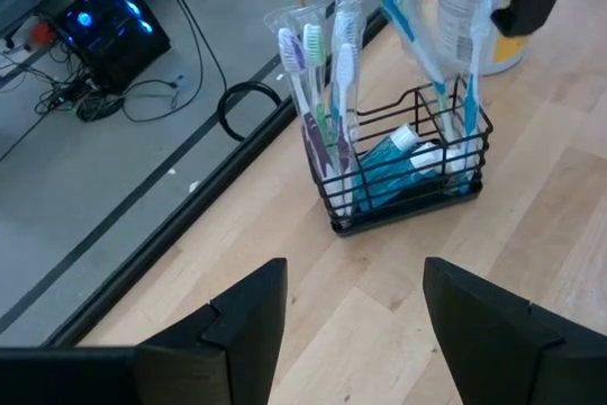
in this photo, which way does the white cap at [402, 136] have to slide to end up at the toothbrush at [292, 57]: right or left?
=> Left.
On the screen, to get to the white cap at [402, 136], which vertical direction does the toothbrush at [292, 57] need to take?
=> Down.
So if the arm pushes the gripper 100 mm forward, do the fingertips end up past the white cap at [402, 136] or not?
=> Nope.
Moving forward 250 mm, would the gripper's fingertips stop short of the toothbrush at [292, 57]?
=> Nope.
